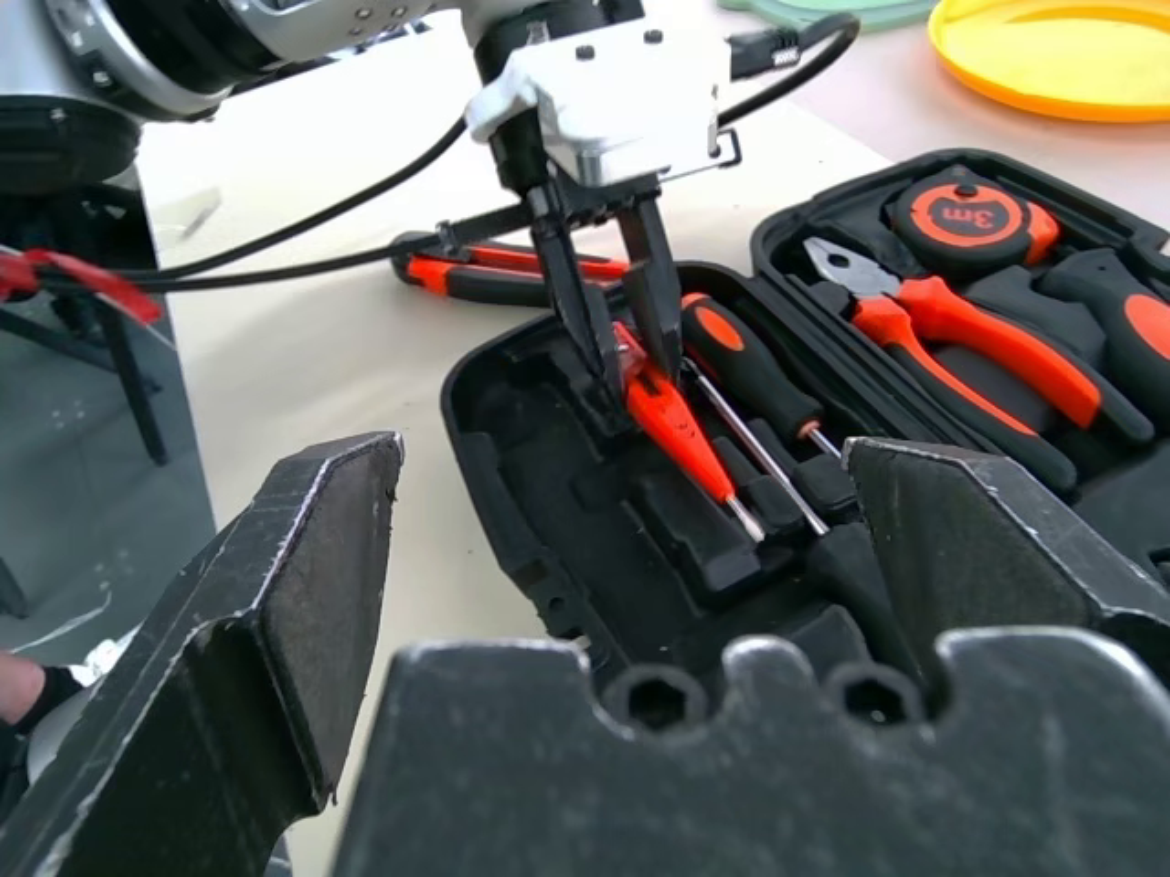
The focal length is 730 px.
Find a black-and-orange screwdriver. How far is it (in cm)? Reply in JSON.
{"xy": [721, 342], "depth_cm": 28.5}
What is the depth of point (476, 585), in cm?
26.0
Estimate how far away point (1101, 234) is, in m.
0.301
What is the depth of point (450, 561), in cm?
26.8
